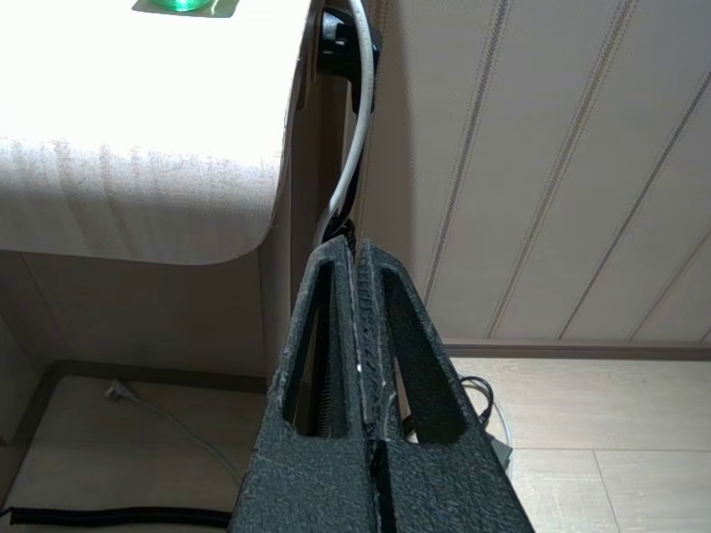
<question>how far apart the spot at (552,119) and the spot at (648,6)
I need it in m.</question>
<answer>0.136 meters</answer>
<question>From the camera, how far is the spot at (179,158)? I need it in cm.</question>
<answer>17.8 centimeters</answer>
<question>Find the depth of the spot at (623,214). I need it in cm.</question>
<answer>79.1 centimeters</answer>
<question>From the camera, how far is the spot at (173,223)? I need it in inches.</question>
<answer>7.4 inches</answer>
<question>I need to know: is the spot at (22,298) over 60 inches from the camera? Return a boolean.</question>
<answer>false</answer>
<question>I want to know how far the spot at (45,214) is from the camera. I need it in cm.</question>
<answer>18.8 centimeters</answer>
